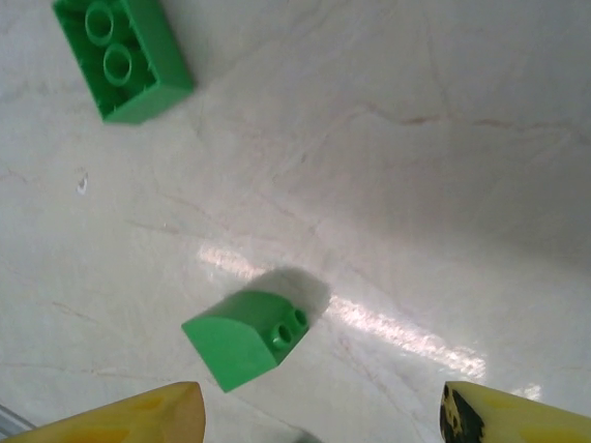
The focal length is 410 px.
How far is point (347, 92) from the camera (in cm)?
14.7
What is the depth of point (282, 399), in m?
0.186
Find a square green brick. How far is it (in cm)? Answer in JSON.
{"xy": [120, 40], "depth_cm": 15.0}
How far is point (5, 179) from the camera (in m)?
0.213
